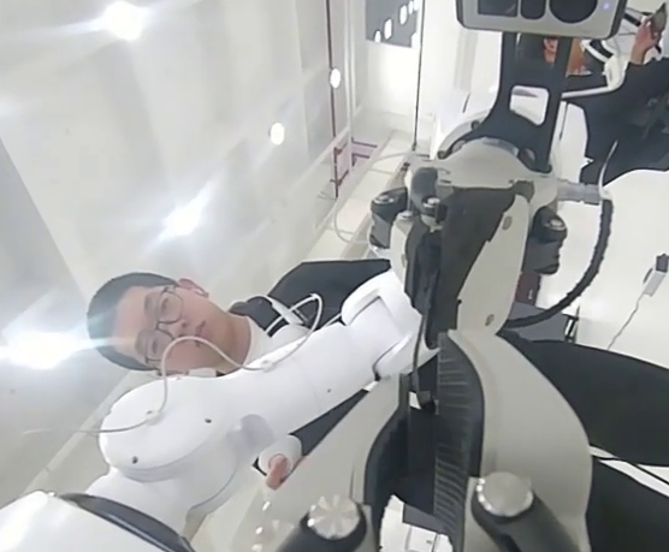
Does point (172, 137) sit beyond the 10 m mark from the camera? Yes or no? no
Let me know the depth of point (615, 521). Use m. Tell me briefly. The camera is 0.71 m from point (615, 521).
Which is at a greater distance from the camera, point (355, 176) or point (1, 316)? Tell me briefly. Probably point (355, 176).
